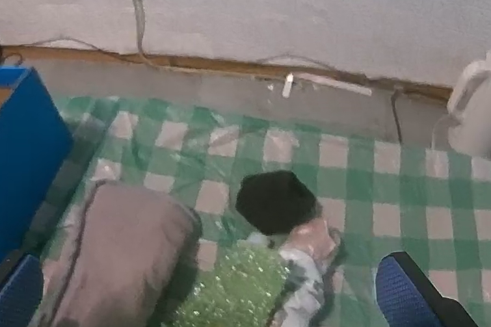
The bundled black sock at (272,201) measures 6.3cm across.
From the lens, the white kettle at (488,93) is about 68.8cm away.
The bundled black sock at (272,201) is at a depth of 34.8cm.
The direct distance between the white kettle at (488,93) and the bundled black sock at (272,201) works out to 64.7cm.
